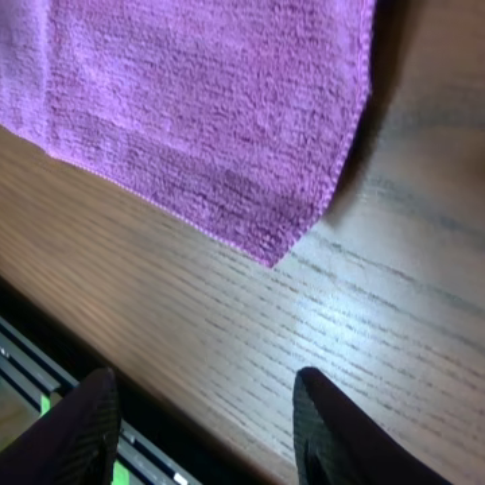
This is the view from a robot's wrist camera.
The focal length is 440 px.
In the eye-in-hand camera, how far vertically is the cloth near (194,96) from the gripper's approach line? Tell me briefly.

52 mm up in the tool frame.

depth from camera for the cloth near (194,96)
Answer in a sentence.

It's 167 mm away.

